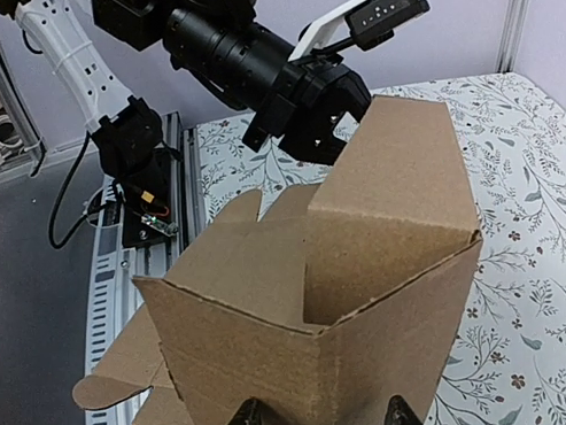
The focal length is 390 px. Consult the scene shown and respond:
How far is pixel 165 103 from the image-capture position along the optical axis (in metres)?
0.702

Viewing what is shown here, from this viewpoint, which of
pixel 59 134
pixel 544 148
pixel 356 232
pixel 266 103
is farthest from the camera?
pixel 59 134

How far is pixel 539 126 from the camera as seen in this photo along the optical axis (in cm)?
59.4

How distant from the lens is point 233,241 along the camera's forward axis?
1.039 ft

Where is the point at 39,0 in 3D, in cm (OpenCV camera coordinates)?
(-28.7, -24.1, 34.9)

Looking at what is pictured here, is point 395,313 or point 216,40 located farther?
point 216,40

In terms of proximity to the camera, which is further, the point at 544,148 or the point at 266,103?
the point at 544,148

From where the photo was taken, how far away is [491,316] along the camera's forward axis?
1.241 feet

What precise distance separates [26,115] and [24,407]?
1.721ft

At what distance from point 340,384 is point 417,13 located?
216mm

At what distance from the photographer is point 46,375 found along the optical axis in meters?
0.381

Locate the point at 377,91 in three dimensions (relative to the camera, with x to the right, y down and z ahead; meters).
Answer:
(0.178, -0.233, 0.712)

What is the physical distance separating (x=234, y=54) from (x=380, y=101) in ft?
0.343

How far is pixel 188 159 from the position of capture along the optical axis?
62.0 cm

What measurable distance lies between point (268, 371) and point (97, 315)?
1.385 ft

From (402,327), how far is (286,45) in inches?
8.84

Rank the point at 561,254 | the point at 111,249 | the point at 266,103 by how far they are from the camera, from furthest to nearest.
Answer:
the point at 111,249, the point at 561,254, the point at 266,103

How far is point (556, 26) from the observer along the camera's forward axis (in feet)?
1.907

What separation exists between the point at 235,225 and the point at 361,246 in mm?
238

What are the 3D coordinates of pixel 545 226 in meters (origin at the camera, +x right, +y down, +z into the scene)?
(0.355, 0.020, 0.448)

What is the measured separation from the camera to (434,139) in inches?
6.43

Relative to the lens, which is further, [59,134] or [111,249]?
[59,134]

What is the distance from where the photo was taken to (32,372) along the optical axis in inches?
15.07
